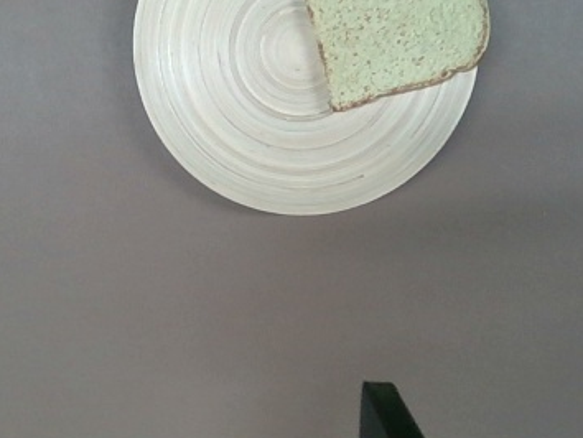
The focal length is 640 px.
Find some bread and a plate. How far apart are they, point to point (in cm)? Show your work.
Bread: at (399, 27), depth: about 54.9 cm
Plate: at (228, 63), depth: about 59.2 cm
Gap across the image: about 14.9 cm
Depth gap = 59.2 - 54.9 = 4.3 cm
Straight-line distance = sqrt(gap across the image^2 + depth gap^2) = sqrt(14.9^2 + 4.3^2) = 15.5 cm
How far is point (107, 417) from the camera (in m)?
0.661
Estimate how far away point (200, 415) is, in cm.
65.6
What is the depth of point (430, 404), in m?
0.641
